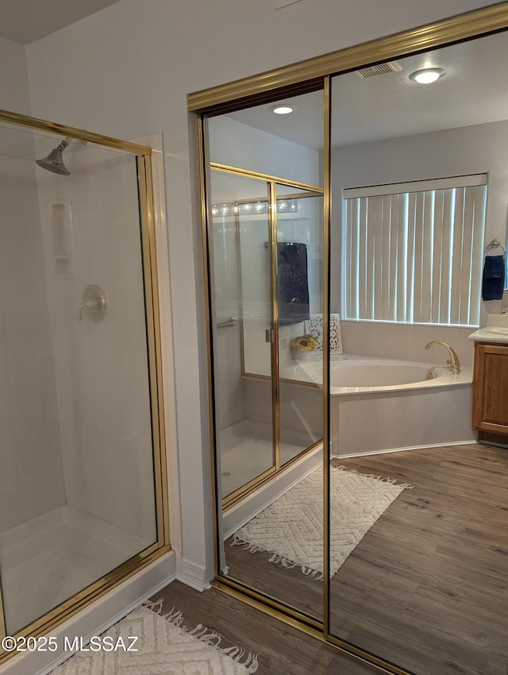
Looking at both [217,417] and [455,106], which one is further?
[217,417]

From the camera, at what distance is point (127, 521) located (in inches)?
93.8

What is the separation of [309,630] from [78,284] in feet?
5.94

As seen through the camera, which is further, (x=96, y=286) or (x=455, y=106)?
(x=96, y=286)

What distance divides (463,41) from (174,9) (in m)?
1.14

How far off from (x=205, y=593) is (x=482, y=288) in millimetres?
1796

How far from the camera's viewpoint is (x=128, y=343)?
2.30 metres

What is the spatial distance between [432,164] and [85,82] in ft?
5.34

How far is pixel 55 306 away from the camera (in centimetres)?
233

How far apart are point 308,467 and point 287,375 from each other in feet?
1.68

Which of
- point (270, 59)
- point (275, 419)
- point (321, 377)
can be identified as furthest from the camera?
point (275, 419)

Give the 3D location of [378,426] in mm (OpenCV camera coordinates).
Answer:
(571, 411, 2242)

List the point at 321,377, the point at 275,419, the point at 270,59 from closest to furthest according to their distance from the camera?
1. the point at 270,59
2. the point at 321,377
3. the point at 275,419

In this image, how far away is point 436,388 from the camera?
2119 millimetres

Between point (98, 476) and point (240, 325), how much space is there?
108 cm

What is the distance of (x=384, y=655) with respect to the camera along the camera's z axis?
1.85 metres

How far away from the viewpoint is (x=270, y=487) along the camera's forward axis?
100 inches

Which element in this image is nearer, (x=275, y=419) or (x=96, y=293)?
(x=96, y=293)

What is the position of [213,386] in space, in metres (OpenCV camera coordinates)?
(-0.18, 0.23, 2.25)

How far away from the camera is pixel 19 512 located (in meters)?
2.36

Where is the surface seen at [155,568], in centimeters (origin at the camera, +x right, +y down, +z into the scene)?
(-46, 107, 226)

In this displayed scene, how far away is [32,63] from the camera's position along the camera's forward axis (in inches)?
98.3

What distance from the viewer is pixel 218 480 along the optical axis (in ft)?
7.58
